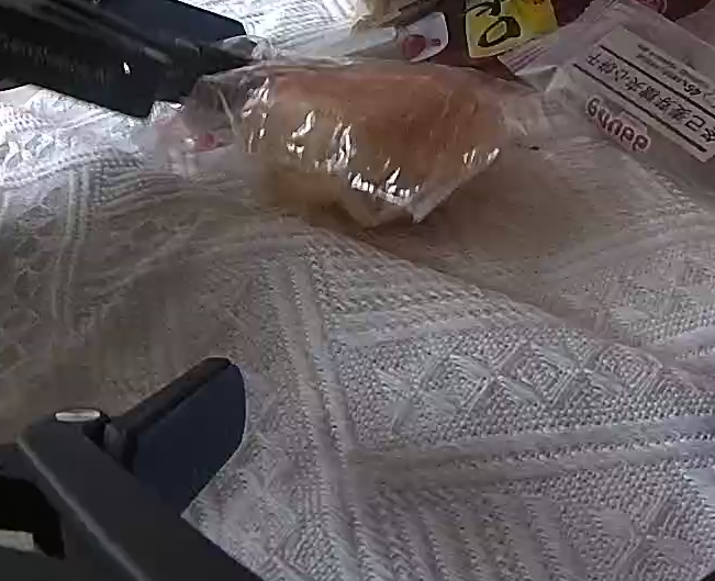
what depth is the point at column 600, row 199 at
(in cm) 20.6 cm.
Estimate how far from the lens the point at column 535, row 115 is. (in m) 0.234 m.
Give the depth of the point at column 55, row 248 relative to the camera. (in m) 0.248 m.
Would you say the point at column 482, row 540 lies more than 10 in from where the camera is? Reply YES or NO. NO.
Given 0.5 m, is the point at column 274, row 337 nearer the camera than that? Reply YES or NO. YES.
